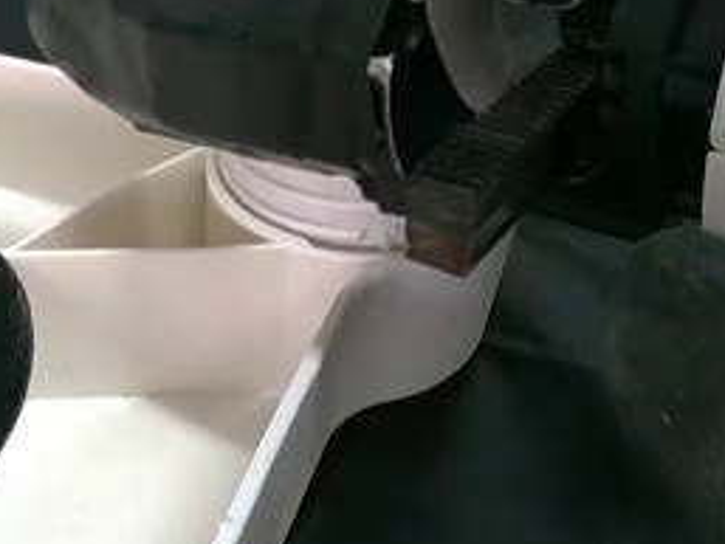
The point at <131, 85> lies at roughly 5.7 inches from the camera.
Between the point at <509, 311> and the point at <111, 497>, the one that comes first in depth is the point at <111, 497>.
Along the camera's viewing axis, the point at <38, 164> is 7.7 inches out.
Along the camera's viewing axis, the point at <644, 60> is 5.1 inches out.
